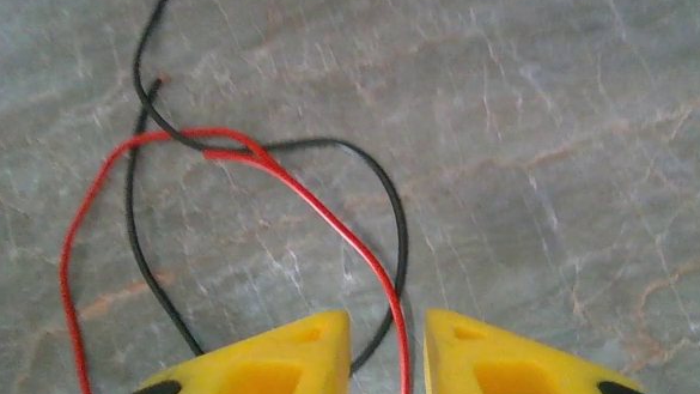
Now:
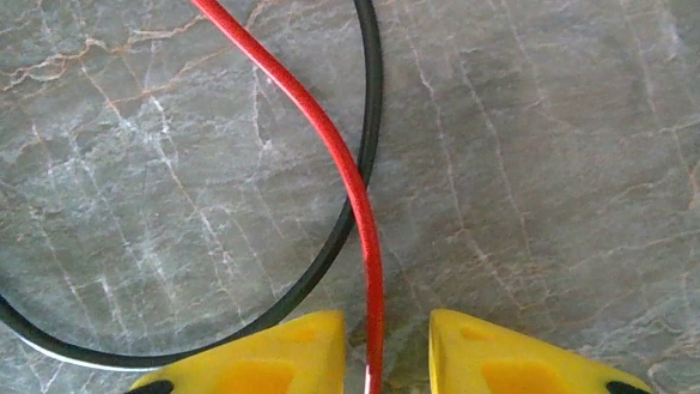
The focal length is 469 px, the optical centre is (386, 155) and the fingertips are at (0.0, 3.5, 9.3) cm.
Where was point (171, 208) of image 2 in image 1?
[298, 310]
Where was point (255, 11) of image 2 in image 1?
[342, 208]
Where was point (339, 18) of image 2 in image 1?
[385, 211]
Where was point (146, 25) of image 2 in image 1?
[289, 214]
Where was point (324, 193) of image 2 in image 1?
[378, 303]
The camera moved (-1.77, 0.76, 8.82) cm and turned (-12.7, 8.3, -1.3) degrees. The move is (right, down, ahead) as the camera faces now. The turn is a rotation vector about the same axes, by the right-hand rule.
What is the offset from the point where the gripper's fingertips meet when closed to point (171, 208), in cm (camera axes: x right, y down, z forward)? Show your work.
In image 1: (298, 310)
Lens distortion: small
Without the rotation = (298, 310) rotated by (12.7, -8.3, 1.3) degrees = (229, 202)
Disparity in x = 229 - 171 = 58 px
Pixels from centre = 229 - 386 = -157 px
Depth = (focal length * move right - pixels from centre * move ahead) / disparity = (469 * (-1.77) - (-157) * 8.82) / 58 = (-830.13 - (-1384.74)) / 58 = 554.61 / 58 = 9.6 cm
Right of the camera = (x - centre x) * depth / focal length = (171 - 386) * 9.6 / 469 = -4.4 cm
Down from the camera = (y - centre y) * depth / focal length = (208 - 155) * 9.6 / 469 = 1.1 cm
Offset = (right, down, depth) - fingertips = (-4.4, 1.1, 9.6) - (0.0, 3.5, 9.3) = (-4.4, -2.4, 0.3) cm
If I closed now, would that point be between the fingertips? no
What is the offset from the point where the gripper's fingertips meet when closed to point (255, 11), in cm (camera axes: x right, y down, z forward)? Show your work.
In image 1: (342, 208)
Lens distortion: small
Without the rotation = (342, 208) rotated by (12.7, -8.3, 1.3) degrees = (272, 102)
Disparity in y = 102 - 11 = 91 px
Pixels from centre = 102 - 155 = -53 px
Depth = (focal length * move down - pixels from centre * move ahead) / disparity = (469 * 0.76 - (-53) * 8.82) / 91 = (356.44 - (-467.46)) / 91 = 823.9 / 91 = 9.1 cm
Right of the camera = (x - centre x) * depth / focal length = (255 - 386) * 9.1 / 469 = -2.5 cm
Down from the camera = (y - centre y) * depth / focal length = (11 - 155) * 9.1 / 469 = -2.8 cm
Offset = (right, down, depth) - fingertips = (-2.5, -2.8, 9.1) - (0.0, 3.5, 9.3) = (-2.5, -6.3, -0.2) cm
If I closed now, would that point be between the fingertips? no
